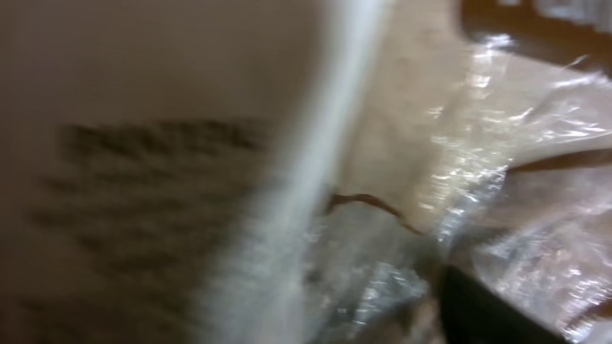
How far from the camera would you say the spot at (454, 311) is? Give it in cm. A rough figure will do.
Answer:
7 cm
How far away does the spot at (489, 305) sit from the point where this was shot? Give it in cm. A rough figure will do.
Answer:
7 cm
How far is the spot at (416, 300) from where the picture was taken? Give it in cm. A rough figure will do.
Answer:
10 cm
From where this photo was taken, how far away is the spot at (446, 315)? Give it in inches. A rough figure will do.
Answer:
3 in
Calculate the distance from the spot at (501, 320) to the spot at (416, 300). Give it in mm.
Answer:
35 mm
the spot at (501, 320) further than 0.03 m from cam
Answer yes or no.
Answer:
Yes
